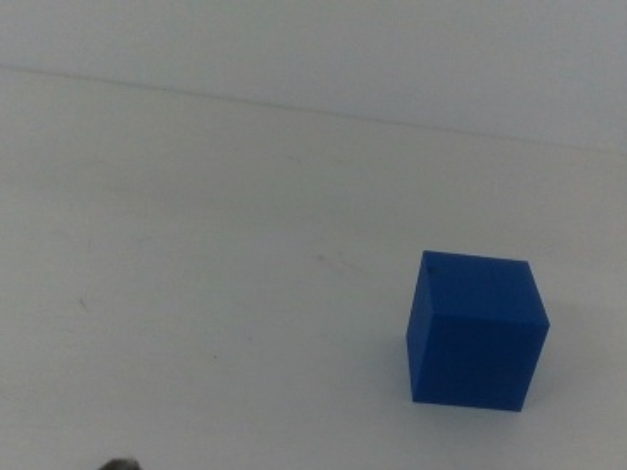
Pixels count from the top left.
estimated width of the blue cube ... 6 centimeters
